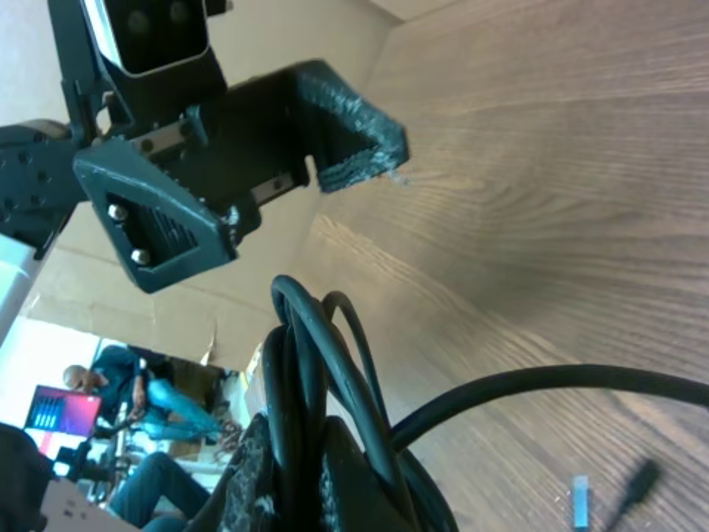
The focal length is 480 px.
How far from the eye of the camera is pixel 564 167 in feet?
1.466

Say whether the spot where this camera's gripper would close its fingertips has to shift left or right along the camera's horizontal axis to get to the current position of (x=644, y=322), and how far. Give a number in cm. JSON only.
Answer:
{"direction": "right", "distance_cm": 20.6}

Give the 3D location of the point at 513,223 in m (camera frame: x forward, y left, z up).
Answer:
(0.482, -0.154, 0.041)

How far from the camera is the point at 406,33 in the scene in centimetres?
85.0

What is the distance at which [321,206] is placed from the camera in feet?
3.135

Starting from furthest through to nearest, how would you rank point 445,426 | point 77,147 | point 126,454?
point 126,454 → point 445,426 → point 77,147

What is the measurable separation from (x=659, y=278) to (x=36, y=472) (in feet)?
1.576

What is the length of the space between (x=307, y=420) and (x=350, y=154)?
0.162 meters

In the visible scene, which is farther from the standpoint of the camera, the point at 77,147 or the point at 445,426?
the point at 445,426

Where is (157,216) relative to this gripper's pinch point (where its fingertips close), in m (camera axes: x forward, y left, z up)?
(0.094, 0.072, 0.054)

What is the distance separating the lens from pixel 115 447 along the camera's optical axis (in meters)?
2.611

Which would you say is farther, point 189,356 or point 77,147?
point 189,356

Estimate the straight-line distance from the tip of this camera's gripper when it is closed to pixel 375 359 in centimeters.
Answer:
53.0

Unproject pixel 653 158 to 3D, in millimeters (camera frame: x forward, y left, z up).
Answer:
(375, -223, 80)

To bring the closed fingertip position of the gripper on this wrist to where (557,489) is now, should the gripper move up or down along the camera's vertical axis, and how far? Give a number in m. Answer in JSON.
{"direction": "down", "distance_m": 0.128}

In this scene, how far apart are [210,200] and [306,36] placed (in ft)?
2.507

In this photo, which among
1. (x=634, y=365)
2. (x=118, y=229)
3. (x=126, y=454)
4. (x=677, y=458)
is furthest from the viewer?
(x=126, y=454)

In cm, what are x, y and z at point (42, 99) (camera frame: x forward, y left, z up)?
(74.5, 51.6, 27.5)

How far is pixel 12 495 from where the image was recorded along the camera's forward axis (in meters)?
0.317

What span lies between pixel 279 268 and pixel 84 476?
81.32 inches

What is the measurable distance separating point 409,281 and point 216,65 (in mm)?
422

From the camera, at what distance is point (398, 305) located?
610mm

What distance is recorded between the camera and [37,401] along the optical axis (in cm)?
256.7

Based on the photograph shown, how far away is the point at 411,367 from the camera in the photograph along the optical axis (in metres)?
0.548

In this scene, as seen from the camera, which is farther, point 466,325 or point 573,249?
point 466,325

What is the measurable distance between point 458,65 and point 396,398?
445mm

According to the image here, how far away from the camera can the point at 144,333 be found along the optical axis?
36.28 inches
